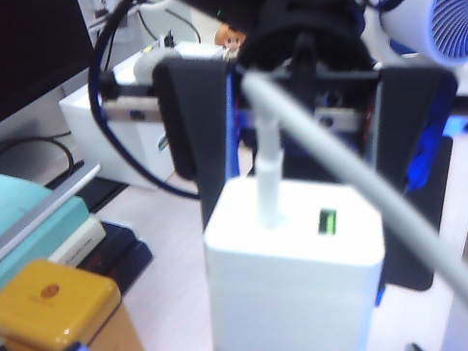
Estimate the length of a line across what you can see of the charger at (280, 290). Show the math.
Real span: about 3.9 cm
Opposite edges: (209, 290), (376, 290)
Apparent span = 376 - 209 = 167 px
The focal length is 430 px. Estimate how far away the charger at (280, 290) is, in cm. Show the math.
Distance from the camera = focal length * real span / apparent span = 430 * 3.9 / 167 = 10.0 cm
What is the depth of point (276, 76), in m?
0.178
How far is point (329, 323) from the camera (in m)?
0.103
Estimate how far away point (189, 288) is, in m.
0.478
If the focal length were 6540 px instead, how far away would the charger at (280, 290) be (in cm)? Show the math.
Distance from the camera = focal length * real span / apparent span = 6540 * 3.9 / 167 = 152.7 cm
